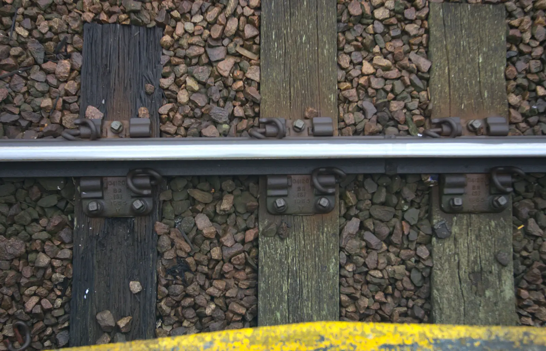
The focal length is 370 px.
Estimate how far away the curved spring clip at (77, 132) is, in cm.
222.9
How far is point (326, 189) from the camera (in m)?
2.29
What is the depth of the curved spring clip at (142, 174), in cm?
223.0
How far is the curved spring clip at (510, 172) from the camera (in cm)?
235.0
